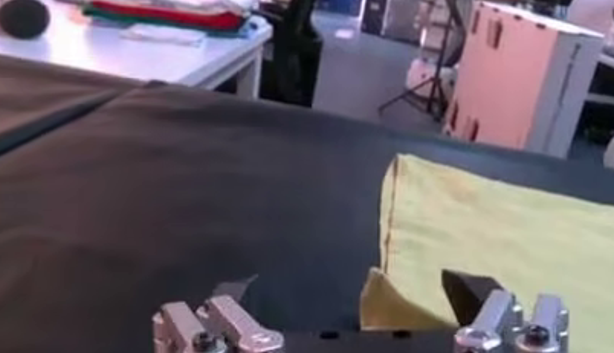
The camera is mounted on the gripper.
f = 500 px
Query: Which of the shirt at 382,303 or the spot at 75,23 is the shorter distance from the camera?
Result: the shirt at 382,303
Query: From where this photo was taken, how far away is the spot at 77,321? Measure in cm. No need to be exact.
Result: 25 cm
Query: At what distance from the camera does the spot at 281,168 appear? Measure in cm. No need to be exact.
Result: 44 cm
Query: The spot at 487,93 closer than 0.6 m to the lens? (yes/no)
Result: no
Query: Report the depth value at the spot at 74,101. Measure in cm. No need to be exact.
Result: 53 cm
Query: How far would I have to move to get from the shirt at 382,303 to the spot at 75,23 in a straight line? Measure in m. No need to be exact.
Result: 0.77 m
